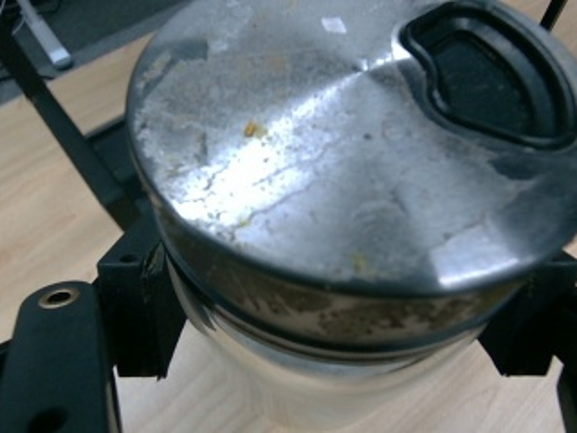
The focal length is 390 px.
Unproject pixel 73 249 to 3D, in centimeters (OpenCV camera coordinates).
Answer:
(-15.6, 2.4, 28.1)

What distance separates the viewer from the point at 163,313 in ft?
0.272

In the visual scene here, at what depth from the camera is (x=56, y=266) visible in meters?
0.274

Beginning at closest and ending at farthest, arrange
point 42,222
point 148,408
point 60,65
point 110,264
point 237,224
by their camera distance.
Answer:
point 237,224
point 110,264
point 148,408
point 42,222
point 60,65

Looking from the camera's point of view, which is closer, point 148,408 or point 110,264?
point 110,264

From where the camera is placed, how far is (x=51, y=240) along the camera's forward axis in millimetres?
286

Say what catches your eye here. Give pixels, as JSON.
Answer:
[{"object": "glass shaker jar", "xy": [339, 361]}]

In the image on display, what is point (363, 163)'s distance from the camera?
0.053 metres

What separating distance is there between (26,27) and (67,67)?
399 mm

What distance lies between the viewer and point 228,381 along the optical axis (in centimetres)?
23.0

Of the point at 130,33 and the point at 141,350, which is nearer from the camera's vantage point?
the point at 141,350

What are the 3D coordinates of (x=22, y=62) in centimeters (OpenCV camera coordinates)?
(-11.3, -6.6, 16.5)

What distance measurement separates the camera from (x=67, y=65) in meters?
1.696

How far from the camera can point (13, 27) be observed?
183.5 cm

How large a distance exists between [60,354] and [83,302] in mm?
13

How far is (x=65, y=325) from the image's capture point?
0.063 m

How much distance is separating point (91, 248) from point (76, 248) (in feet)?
0.036

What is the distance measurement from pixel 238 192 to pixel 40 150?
0.363 m
